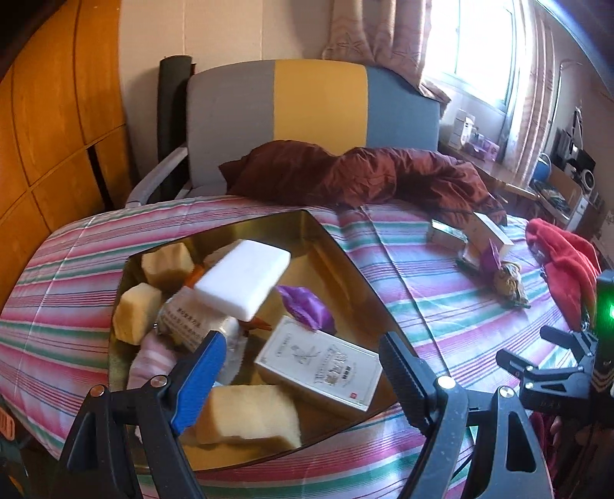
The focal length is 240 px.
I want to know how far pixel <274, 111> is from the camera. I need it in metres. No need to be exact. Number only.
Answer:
0.78
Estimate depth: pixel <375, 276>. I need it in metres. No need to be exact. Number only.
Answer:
0.32
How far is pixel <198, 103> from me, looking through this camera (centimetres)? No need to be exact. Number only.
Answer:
73
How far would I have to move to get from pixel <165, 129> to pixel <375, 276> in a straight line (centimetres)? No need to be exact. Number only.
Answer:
109
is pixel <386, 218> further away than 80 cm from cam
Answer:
no
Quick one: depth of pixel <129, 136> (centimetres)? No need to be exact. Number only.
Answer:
93
